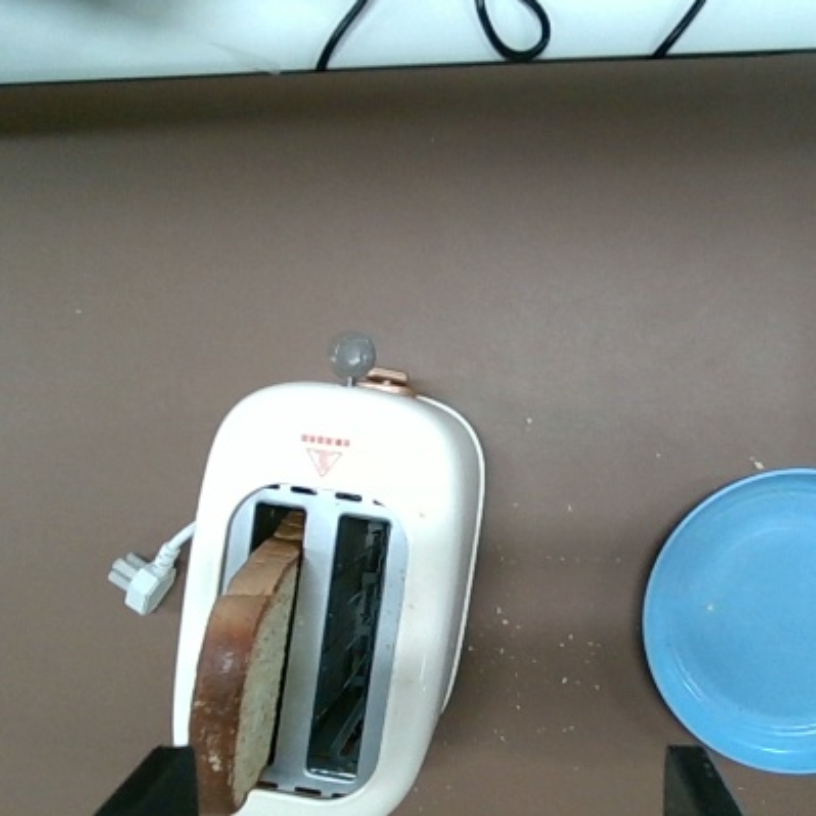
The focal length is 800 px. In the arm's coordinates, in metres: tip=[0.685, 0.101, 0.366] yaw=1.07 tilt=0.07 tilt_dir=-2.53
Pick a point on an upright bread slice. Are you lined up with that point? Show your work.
Upright bread slice: pixel (244, 669)
Spot straight below the gripper: (503, 523)
Gap right in the image ≈ -0.093 m
Gap up in the image ≈ -0.024 m
Image right, in the arm's axes = (cos(yaw), sin(yaw)) = (cos(1.07), sin(1.07)) = (0.480, 0.877)
Image up, in the arm's axes = (-sin(yaw), cos(yaw)) = (-0.877, 0.480)
Move = gap right × image right + gap up × image up = -0.093 × (0.480, 0.877) + (-0.024) × (-0.877, 0.480) = (-0.024, -0.093) m
New position = tip + move = (0.685, 0.101) + (-0.024, -0.093) = (0.661, 0.008) m
Distance to move = √((-0.024)² + (-0.093)²) = 0.096 m
Lined up (within 0.02 m)? 0.096 ≥ 0.02, so no
